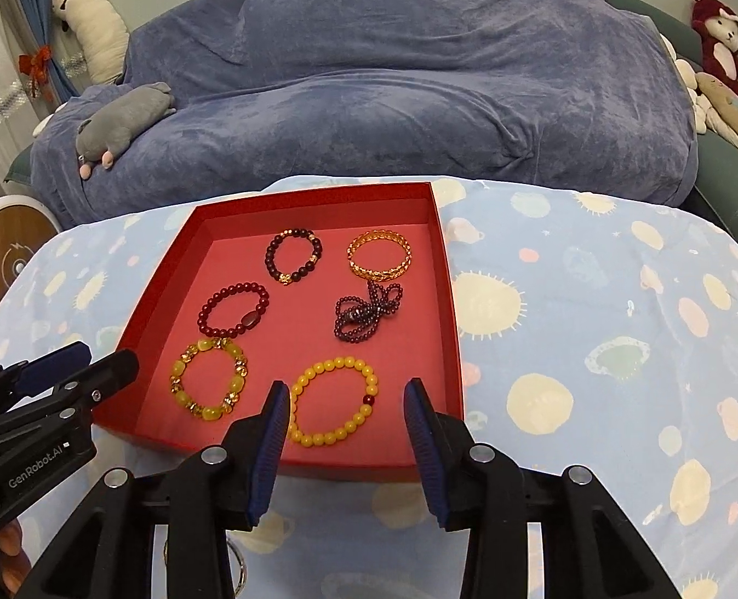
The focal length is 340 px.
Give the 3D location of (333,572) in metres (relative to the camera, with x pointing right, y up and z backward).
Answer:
(-0.017, -0.154, -0.145)

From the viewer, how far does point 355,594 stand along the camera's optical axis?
135 millimetres

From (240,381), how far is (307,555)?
0.131 m

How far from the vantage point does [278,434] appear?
3.92 inches

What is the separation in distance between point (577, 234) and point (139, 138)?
1.213 metres

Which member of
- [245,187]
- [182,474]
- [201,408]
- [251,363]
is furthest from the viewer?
[245,187]

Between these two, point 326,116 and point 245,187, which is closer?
point 326,116

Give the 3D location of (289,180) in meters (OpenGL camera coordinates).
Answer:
(-0.102, 0.156, -0.416)

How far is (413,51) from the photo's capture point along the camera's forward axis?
857mm

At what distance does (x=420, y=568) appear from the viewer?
14.3 cm

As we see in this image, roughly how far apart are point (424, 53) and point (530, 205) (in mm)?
846

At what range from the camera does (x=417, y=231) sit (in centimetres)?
32.0

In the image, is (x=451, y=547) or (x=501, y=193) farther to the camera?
(x=501, y=193)

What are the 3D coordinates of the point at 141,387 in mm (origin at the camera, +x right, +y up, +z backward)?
(-184, -72, -224)

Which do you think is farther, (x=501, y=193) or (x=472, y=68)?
(x=472, y=68)

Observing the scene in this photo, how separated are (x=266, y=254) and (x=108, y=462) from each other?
0.240 meters

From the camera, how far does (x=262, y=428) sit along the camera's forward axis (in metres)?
0.090

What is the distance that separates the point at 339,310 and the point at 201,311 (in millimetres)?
129

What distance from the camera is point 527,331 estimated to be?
0.236 m

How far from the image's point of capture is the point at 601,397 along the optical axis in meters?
0.192

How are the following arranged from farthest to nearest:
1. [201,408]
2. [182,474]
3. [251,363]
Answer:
[251,363], [201,408], [182,474]

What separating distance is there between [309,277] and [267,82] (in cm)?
105.4

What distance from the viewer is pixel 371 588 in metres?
0.137
